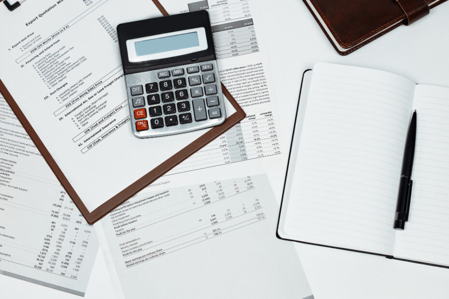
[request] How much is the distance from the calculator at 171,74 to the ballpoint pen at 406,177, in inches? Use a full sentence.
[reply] The Euclidean distance from the calculator at 171,74 to the ballpoint pen at 406,177 measures 11.8 inches.
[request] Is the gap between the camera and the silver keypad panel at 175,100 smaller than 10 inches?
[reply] no
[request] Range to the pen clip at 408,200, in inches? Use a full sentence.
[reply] The camera is separated from the pen clip at 408,200 by 27.1 inches.
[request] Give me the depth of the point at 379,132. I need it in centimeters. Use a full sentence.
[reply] In this image, the depth of the point at 379,132 is roughly 69.9 centimeters.
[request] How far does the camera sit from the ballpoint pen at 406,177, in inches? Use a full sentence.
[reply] From where the picture was taken, the ballpoint pen at 406,177 is about 27.2 inches away.
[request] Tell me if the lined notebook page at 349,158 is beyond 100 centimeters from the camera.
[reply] no
